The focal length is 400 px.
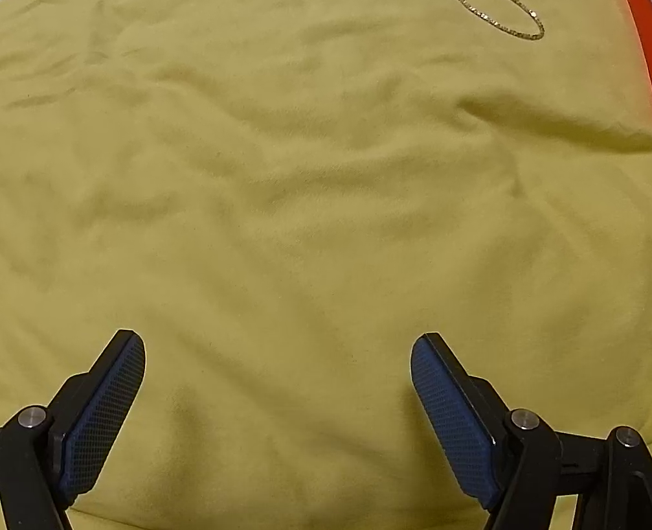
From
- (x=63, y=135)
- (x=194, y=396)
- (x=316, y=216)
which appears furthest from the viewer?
(x=63, y=135)

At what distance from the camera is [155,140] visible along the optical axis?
0.628 feet

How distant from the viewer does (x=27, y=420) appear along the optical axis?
6.4cm

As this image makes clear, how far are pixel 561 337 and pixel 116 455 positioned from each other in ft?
0.642

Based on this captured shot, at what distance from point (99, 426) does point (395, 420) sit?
106 mm

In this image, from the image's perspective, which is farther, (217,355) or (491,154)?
(491,154)

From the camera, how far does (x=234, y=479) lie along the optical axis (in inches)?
5.48

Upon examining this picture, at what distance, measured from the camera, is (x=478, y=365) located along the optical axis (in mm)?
148

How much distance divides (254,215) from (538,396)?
0.148 metres

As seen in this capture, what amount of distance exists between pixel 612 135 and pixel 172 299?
26.5 cm

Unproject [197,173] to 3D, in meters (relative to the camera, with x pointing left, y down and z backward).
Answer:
(0.062, -0.045, -0.184)

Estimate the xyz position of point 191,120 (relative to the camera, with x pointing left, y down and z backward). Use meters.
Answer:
(0.071, -0.077, -0.195)

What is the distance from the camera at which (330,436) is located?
5.69 inches

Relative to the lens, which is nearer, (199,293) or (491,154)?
(199,293)

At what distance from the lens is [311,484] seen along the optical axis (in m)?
0.141

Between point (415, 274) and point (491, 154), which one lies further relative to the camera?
point (491, 154)

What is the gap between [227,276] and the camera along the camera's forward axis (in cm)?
16.6

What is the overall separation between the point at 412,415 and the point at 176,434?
94mm

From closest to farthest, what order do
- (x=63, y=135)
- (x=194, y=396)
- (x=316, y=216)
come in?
(x=194, y=396), (x=316, y=216), (x=63, y=135)

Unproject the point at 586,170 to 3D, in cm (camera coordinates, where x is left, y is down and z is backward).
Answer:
(-14.9, -4.9, -18.6)

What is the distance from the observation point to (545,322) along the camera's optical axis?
15.2 cm

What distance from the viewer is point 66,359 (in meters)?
0.156

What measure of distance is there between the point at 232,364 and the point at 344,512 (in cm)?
7.7
